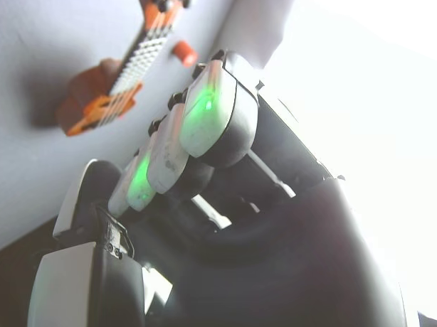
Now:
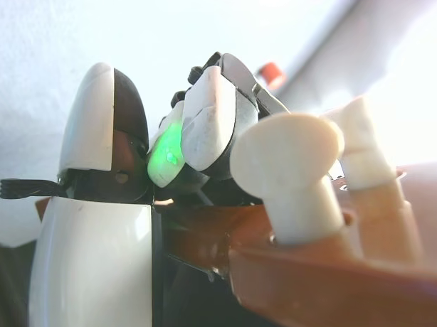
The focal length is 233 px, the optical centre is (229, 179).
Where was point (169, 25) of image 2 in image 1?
[66, 26]
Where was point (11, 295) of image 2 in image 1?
out of view
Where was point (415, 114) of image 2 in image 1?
[307, 75]
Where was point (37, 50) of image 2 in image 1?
out of view
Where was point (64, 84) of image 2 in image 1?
out of view
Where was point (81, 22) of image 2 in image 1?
out of view
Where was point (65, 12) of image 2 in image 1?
out of view
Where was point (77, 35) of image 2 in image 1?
out of view
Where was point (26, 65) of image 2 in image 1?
out of view
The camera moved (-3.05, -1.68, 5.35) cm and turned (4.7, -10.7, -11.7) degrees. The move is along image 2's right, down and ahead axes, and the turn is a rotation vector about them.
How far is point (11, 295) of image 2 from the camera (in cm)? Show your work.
In image 1: out of view, so can't triangulate
Depth by eye ≈ 67.8 cm
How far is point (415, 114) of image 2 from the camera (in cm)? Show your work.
In image 1: (307, 75)
Lens distortion: small
With the camera's turn undone = (307, 75) rotated by (-4.7, 10.7, 11.7) degrees = (375, 112)
Disparity in x = 375 − 415 = -40 px
Pixels from centre = 375 − 229 = 146 px
Depth = (focal length × move right − pixels from centre × move ahead) ÷ disparity = (233 × (-3.05) − 146 × 5.35) ÷ (-40) = (-710.65 − 781.1) ÷ (-40) = -1491.75 ÷ (-40) = 37.3 cm
